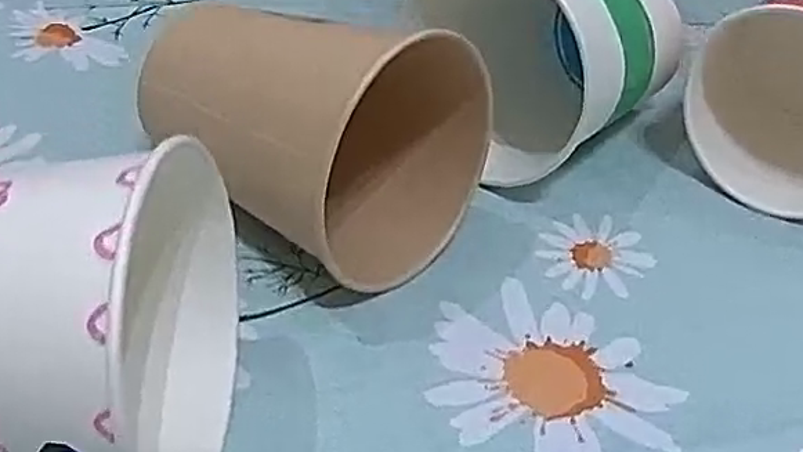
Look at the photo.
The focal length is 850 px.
To widen the gap between the brown paper cup at column 322, row 158 and the heart-printed cup at column 11, row 317 by moving only the heart-printed cup at column 11, row 317, should it be shoved left or right in the image? Left.
If a horizontal line sweeps down the photo from its top edge, which would it touch first, the heart-printed cup at column 11, row 317 or the brown paper cup at column 322, row 158? The brown paper cup.
A pointer held at the heart-printed cup at column 11, row 317 should indicate the brown paper cup at column 322, row 158. Which way in the image does it aim horizontally, right or left? Right.
